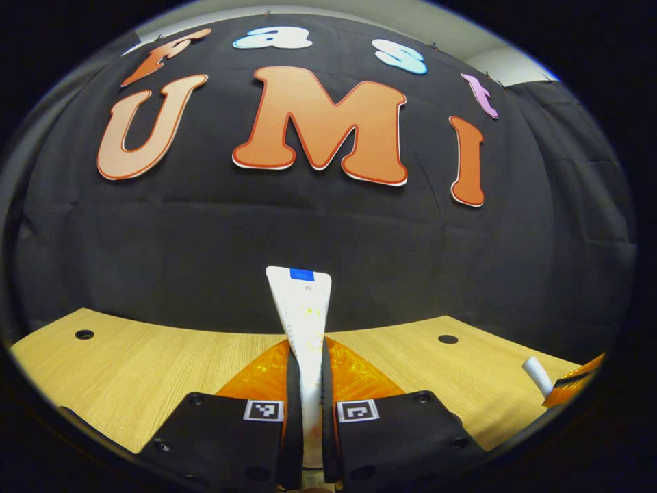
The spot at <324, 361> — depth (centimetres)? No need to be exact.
10 centimetres
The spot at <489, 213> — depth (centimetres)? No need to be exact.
59 centimetres
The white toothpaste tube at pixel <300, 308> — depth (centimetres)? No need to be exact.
13 centimetres
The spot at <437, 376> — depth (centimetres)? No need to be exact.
33 centimetres
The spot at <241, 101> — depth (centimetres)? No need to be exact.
37 centimetres
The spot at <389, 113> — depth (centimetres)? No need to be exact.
45 centimetres
